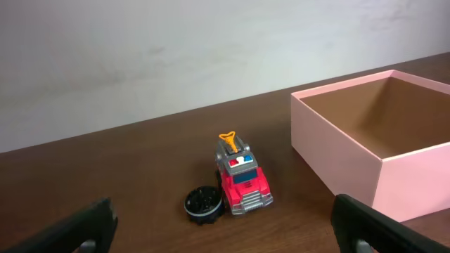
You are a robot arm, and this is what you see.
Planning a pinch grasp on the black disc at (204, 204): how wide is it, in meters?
0.05m wide.
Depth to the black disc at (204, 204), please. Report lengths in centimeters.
30cm or so.
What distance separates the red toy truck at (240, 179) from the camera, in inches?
11in or so.
